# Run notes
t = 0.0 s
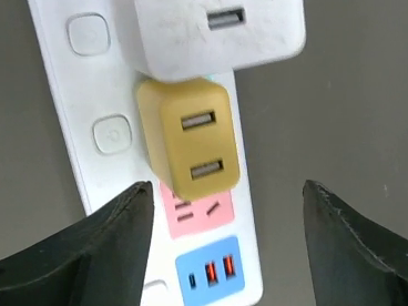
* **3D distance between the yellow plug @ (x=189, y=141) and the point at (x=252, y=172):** 10.4 centimeters.
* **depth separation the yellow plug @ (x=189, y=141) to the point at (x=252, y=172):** 9.8 centimeters.
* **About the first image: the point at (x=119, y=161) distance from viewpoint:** 18.9 centimeters.
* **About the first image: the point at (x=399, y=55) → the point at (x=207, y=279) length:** 17.8 centimeters.
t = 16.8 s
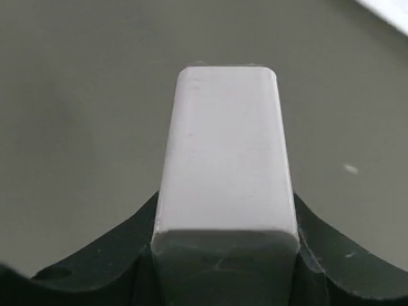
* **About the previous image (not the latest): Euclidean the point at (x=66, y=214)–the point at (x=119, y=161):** 5.1 centimeters.
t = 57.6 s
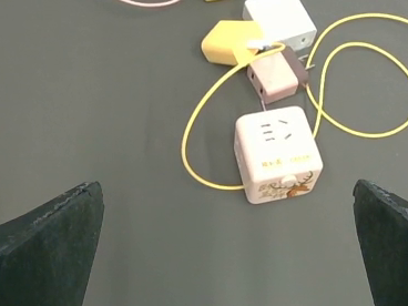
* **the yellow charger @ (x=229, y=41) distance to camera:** 39.2 centimeters.
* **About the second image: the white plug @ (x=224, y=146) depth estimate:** 11.1 centimeters.
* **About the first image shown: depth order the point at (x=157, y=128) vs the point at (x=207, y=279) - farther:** The point at (x=207, y=279).
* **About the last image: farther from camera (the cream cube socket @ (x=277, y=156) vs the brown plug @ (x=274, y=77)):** The brown plug.
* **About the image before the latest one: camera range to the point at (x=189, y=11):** 28.4 centimeters.
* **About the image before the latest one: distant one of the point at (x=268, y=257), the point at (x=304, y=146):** The point at (x=304, y=146).
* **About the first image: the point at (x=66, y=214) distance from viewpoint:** 21.8 centimeters.
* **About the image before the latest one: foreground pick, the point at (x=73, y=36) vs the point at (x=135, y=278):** The point at (x=135, y=278).
